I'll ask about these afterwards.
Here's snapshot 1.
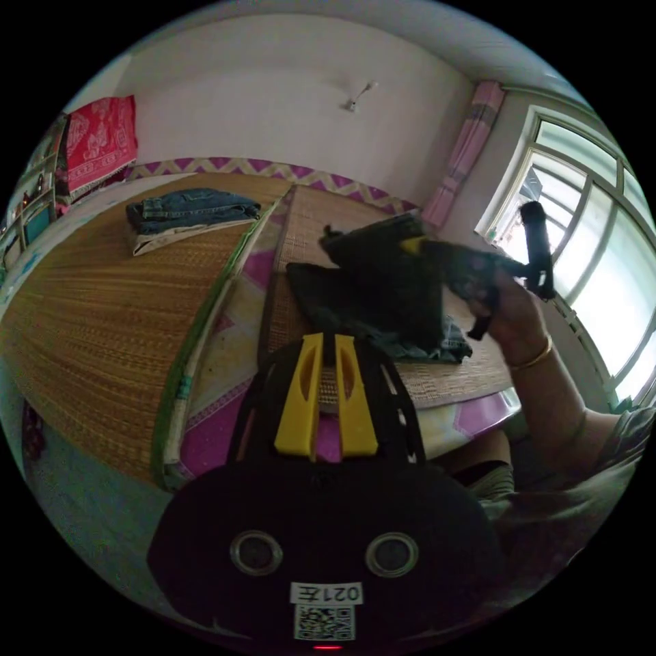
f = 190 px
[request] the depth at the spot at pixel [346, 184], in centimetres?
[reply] 166.3
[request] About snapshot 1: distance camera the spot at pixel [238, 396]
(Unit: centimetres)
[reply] 23.7
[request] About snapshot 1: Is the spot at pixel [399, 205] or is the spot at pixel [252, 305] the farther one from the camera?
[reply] spot at pixel [399, 205]
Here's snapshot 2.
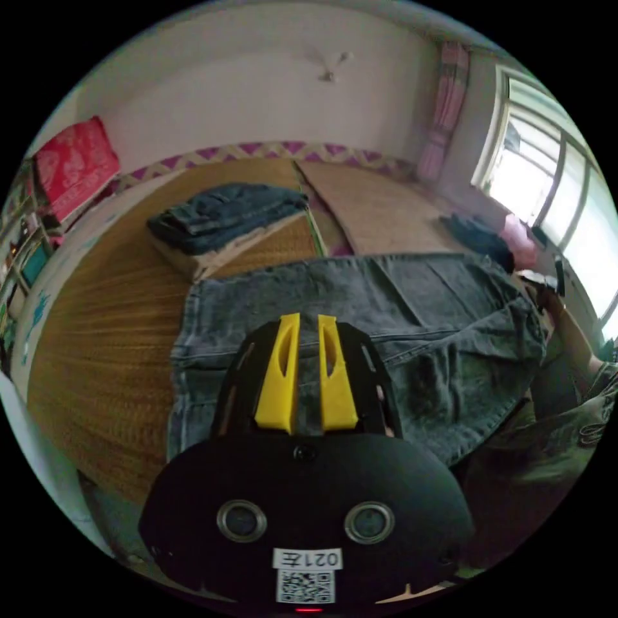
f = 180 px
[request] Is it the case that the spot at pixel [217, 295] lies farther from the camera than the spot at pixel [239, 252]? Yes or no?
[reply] no
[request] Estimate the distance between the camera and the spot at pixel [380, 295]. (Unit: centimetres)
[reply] 38.0
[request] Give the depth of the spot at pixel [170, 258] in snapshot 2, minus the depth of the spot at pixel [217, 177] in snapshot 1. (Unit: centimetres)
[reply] -78.5
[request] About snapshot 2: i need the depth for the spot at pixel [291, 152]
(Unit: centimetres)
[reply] 137.2
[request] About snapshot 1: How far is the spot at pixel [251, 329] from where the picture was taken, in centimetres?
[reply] 32.0
